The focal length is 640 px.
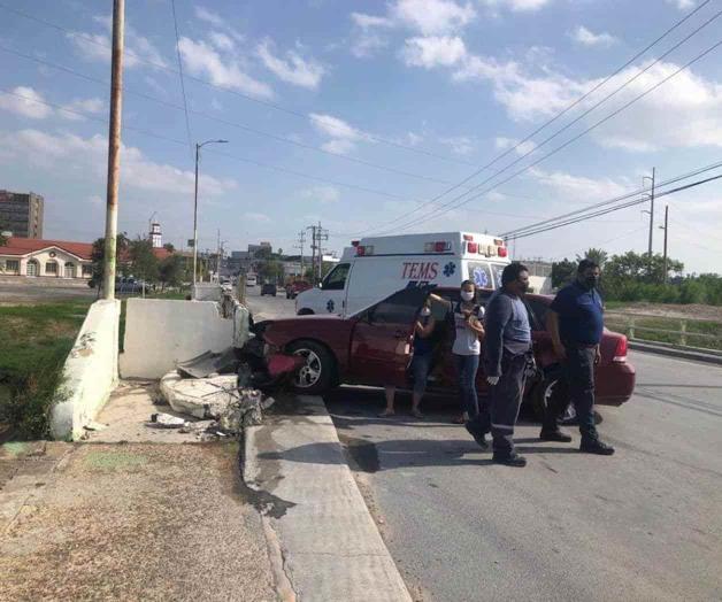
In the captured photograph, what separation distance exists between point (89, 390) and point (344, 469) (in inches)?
106

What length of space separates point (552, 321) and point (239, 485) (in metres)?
3.28

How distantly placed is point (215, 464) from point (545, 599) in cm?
283

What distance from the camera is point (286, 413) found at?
7.05 metres

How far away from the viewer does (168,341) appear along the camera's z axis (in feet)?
28.5

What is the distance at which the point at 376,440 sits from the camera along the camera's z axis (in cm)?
638

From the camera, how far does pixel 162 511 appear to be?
417cm

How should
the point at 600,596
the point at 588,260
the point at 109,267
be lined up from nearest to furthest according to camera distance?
the point at 600,596 < the point at 588,260 < the point at 109,267

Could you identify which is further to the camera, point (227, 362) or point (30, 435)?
point (227, 362)

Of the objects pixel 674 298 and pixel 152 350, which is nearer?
pixel 152 350

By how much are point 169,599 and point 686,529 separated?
135 inches

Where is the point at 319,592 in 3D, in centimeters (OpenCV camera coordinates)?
(-21, 147, 324)

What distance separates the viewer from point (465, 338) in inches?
265

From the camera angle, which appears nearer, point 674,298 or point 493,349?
point 493,349

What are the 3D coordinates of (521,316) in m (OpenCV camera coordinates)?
(1.44, 0.14, 5.74)

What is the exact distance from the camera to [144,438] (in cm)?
580

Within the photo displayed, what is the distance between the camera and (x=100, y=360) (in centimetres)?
680

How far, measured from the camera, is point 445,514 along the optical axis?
177 inches

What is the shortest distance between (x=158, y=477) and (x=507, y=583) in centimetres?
267

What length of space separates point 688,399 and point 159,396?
7794mm

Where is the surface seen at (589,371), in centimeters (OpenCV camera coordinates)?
(219, 68, 614)

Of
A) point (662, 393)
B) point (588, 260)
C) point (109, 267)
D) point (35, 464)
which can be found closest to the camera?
point (35, 464)

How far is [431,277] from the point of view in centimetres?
1260
